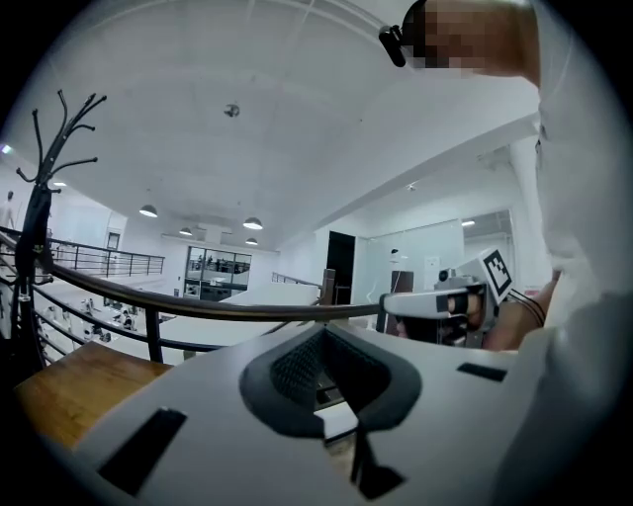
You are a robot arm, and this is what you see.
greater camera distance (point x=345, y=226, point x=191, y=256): point x=191, y=256
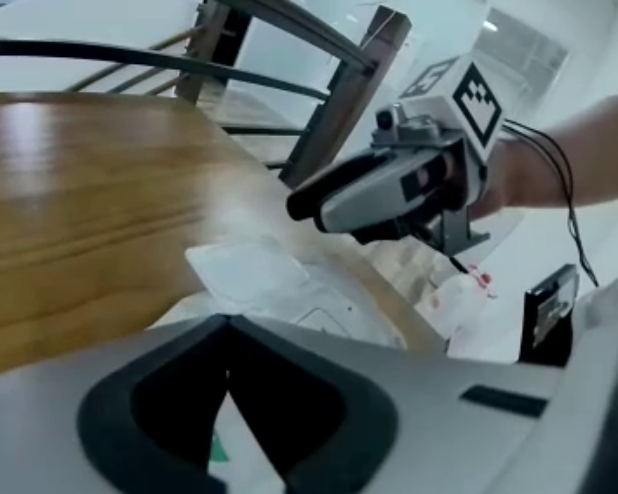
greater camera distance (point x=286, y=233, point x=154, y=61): point x=154, y=61
